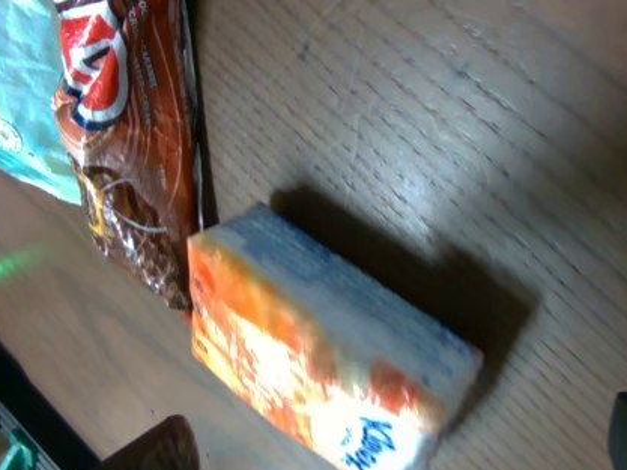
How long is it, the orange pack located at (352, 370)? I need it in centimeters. I'd put the orange pack located at (352, 370) at 7.3cm.
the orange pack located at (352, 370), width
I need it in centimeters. I'd estimate 4.6cm.
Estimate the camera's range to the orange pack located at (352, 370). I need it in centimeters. The camera is 10.8cm from the orange pack located at (352, 370).
